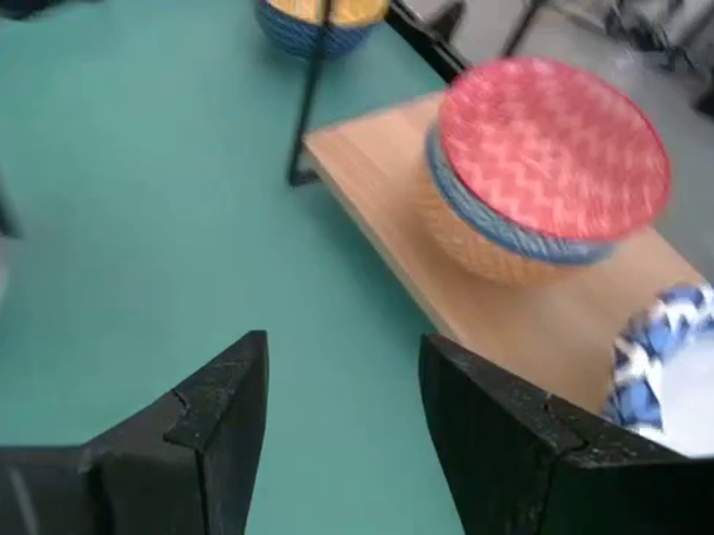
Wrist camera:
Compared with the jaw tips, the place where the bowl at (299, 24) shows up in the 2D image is higher.
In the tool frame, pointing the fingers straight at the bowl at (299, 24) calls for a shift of 10 millimetres to the left and 108 millimetres up.
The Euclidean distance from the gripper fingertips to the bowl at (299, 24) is 373 millimetres.
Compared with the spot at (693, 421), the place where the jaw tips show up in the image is higher.
